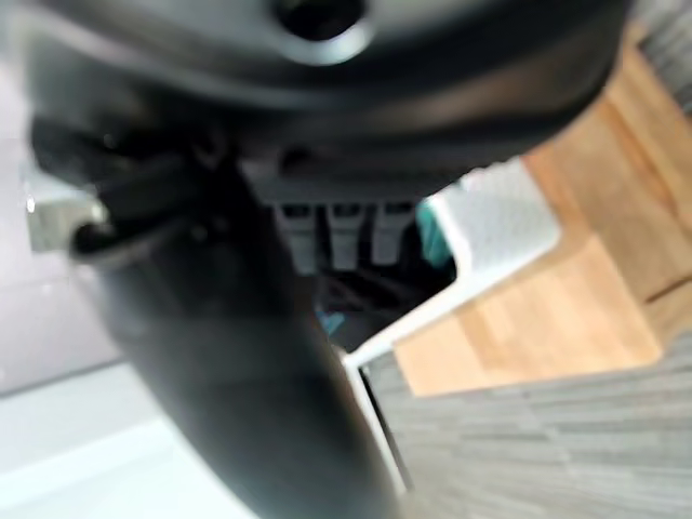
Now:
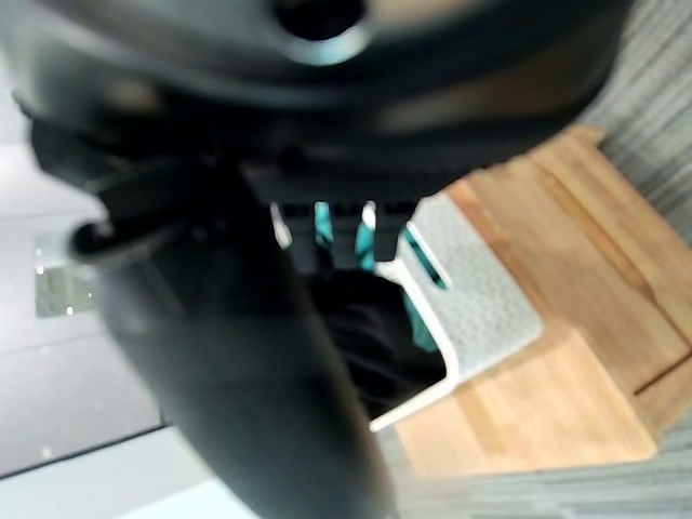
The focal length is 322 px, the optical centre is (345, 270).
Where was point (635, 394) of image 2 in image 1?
[647, 302]
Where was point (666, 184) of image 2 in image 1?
out of view
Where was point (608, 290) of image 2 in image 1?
[630, 200]
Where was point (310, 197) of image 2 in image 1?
on the gripper
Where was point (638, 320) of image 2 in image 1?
[658, 230]
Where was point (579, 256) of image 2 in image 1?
[603, 165]
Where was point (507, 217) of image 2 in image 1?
hidden
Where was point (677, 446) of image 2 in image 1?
[668, 370]
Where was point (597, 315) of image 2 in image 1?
[617, 223]
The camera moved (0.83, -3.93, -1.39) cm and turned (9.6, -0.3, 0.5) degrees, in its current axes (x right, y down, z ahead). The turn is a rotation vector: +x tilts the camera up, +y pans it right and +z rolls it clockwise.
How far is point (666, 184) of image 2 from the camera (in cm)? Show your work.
Match in image 1: out of view, so can't triangulate
Depth: about 52.1 cm
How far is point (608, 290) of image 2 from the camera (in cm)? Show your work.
Match in image 1: (630, 200)
Lens distortion: small
With the camera's turn undone = (630, 200) rotated by (-9.6, 0.3, -0.5) degrees = (626, 252)
Parallax in y = 252 - 290 = -38 px
Pixels from centre = 252 - 270 = -18 px
Depth = (focal length * move down - pixels from centre * move ahead) / parallax = (322 * (-3.93) - (-18) * (-1.39)) / (-38) = (-1265.46 - 25.02) / (-38) = -1290.48 / (-38) = 34.0 cm
